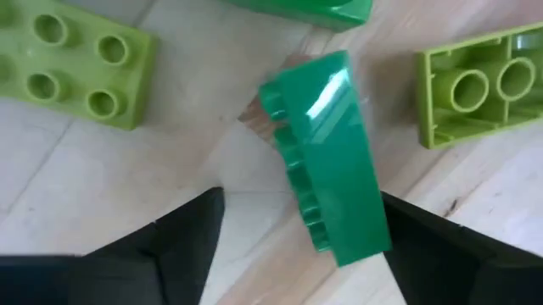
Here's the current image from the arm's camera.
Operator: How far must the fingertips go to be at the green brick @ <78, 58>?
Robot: 8.6 centimeters
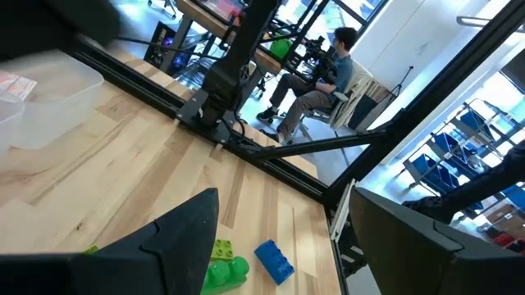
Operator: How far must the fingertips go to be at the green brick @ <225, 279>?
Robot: 27.5 centimeters
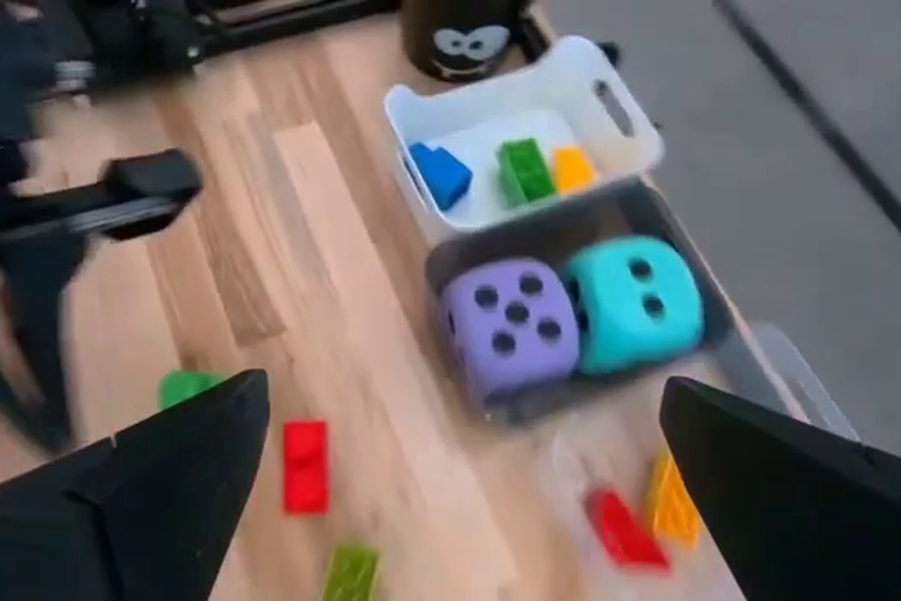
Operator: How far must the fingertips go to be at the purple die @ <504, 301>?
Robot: 25.8 centimeters
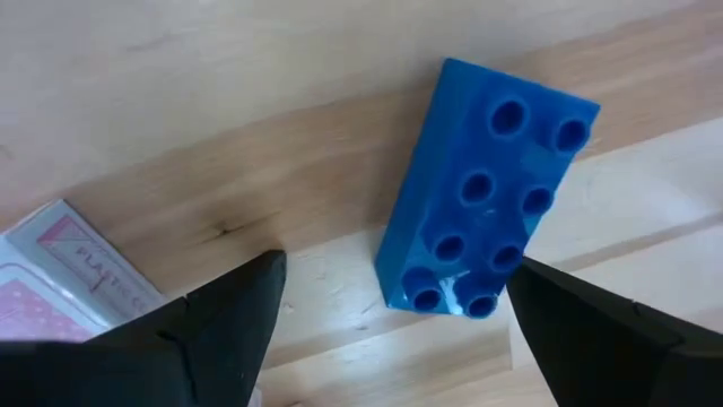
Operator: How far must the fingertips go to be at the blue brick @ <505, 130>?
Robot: 5.2 centimeters
